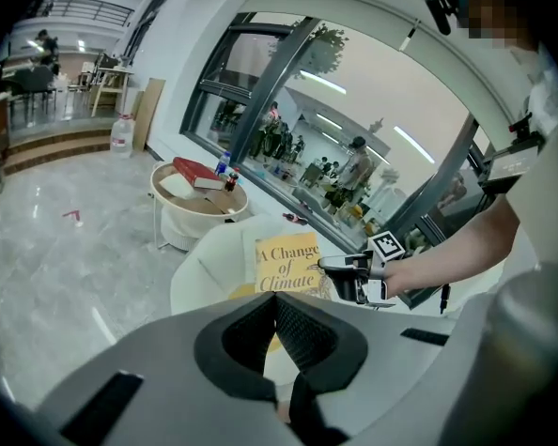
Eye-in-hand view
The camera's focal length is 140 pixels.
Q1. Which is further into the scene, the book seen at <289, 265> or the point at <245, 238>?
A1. point at <245, 238>

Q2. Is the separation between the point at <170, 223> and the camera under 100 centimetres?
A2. yep

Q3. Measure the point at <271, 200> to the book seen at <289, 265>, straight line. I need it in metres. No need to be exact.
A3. 0.89

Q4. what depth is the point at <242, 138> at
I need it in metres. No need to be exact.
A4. 1.10

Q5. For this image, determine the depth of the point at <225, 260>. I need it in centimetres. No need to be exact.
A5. 59

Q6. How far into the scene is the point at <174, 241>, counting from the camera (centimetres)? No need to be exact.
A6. 66

